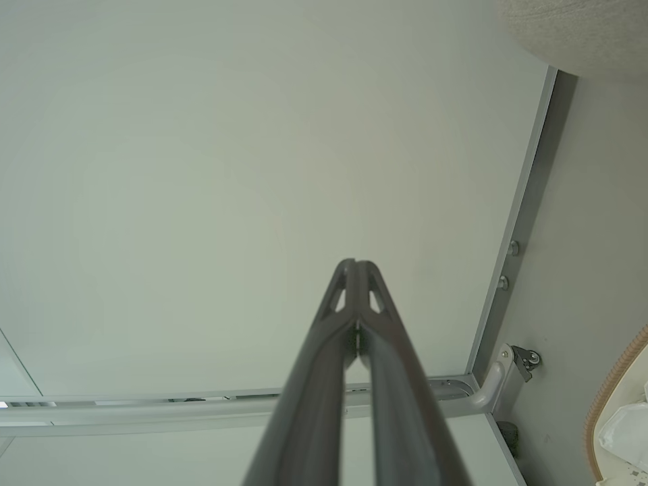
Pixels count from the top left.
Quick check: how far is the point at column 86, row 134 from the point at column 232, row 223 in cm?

29.3 centimeters

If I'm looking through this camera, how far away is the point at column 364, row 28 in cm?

52.6 centimeters

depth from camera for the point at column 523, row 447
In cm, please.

75.8 centimeters

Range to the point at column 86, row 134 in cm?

59.5 centimeters

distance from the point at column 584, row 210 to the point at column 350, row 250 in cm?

45.2 centimeters

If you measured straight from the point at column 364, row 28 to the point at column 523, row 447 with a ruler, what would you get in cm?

97.4 centimeters

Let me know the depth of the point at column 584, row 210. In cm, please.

56.9 centimeters

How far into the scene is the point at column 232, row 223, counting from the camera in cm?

68.1 centimeters

